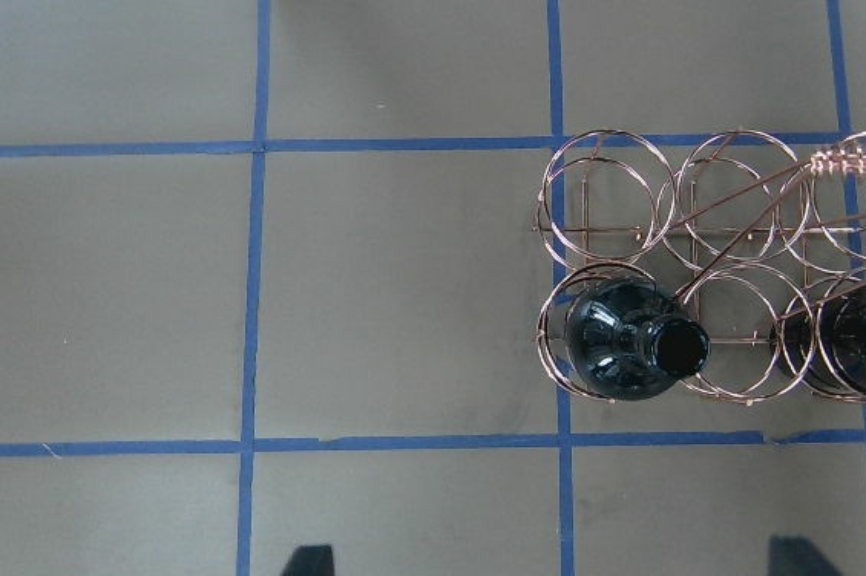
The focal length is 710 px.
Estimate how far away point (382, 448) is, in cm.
54.9
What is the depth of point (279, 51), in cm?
59.0
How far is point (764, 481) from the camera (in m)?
0.547
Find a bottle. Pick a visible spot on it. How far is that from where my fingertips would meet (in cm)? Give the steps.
Where the fingertips would meet: pixel (546, 550), depth ≈ 16.0 cm
Bottle: pixel (646, 320), depth ≈ 33.2 cm
Ahead = object depth − fingertip depth = 33.2 − 16.0 = 17.2 cm
Right of the fingertips ≈ 5.9 cm
Down from the fingertips ≈ -4.5 cm
Distance = √(ahead² + right² + down²) = √(17.2² + 5.9² + (-4.5)²) = 18.7 cm
